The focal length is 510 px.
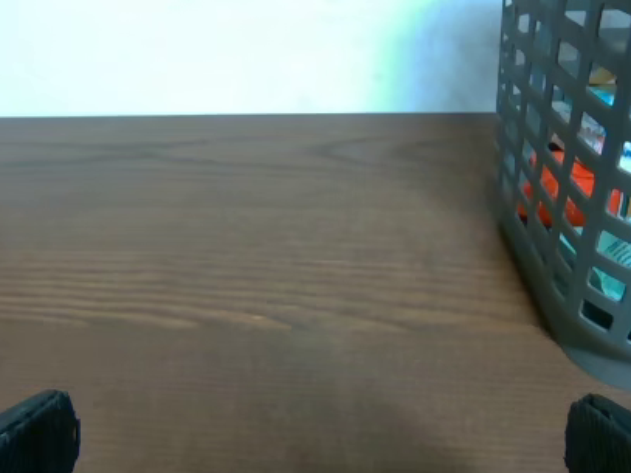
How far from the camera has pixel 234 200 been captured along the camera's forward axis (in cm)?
46.3

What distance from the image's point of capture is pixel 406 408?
0.279 metres

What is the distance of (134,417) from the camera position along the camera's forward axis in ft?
0.921

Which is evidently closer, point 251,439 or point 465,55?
point 251,439

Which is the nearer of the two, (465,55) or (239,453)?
(239,453)

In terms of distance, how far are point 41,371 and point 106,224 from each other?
0.526ft

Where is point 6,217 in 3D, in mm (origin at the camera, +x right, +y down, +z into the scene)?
(-278, -17, 454)

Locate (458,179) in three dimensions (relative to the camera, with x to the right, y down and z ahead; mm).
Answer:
(136, -55, 481)

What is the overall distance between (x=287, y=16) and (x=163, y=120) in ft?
0.641

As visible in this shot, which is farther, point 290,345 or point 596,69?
point 290,345

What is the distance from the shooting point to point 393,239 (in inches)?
16.01

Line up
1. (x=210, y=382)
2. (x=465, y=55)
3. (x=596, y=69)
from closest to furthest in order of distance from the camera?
(x=596, y=69) < (x=210, y=382) < (x=465, y=55)

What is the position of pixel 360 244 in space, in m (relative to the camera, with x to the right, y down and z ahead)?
(0.036, 0.006, 0.404)

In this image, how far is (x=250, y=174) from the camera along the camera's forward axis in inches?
19.83

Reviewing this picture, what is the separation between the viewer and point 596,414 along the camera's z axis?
83 mm

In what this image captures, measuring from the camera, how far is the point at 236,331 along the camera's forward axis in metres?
0.332

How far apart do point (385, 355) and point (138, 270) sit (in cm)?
19.9

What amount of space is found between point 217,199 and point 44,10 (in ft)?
1.072

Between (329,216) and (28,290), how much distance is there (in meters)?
0.241

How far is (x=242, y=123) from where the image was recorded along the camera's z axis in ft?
1.981

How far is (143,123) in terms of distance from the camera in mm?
613

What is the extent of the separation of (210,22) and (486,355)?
0.463m

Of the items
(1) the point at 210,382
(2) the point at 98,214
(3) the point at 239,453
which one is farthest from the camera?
(2) the point at 98,214
